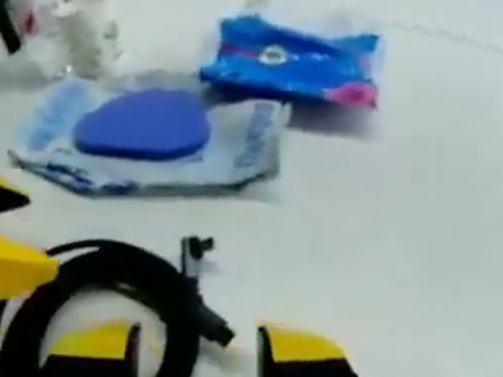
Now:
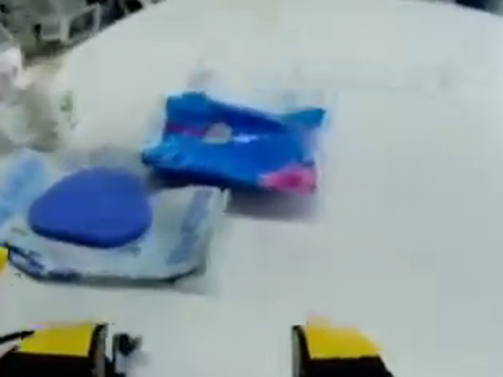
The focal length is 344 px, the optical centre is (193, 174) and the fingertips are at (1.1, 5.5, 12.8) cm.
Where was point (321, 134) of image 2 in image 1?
[375, 61]
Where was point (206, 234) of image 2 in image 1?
[273, 141]
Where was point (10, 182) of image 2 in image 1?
[51, 107]
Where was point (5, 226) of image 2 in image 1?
[48, 148]
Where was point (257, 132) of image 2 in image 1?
[313, 54]
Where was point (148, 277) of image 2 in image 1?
[213, 183]
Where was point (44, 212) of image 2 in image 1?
[91, 130]
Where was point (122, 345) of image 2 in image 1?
[194, 246]
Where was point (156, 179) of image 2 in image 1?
[213, 94]
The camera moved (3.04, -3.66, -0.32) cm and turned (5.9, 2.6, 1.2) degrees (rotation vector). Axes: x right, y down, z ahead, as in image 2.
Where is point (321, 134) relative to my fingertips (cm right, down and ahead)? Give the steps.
Match in image 1: (375, 61)
Lens distortion: too large to triangulate
Depth by eye ≈ 22.9 cm
Right of the camera ≈ 9.0 cm
Down from the camera ≈ -2.8 cm
From the fingertips = (right, down, depth) - fingertips = (9.0, -2.8, 22.9) - (1.1, 5.5, 12.8) = (7.9, -8.3, 10.1) cm
Is that point where the fingertips would close? no
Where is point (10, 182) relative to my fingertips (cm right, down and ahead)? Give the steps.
Match in image 1: (51, 107)
Lens distortion: too large to triangulate
Depth by eye ≈ 29.3 cm
Right of the camera ≈ -17.3 cm
Down from the camera ≈ 0.8 cm
From the fingertips = (right, down, depth) - fingertips = (-17.3, 0.8, 29.3) - (1.1, 5.5, 12.8) = (-18.4, -4.7, 16.5) cm
Is that point where the fingertips would close? no
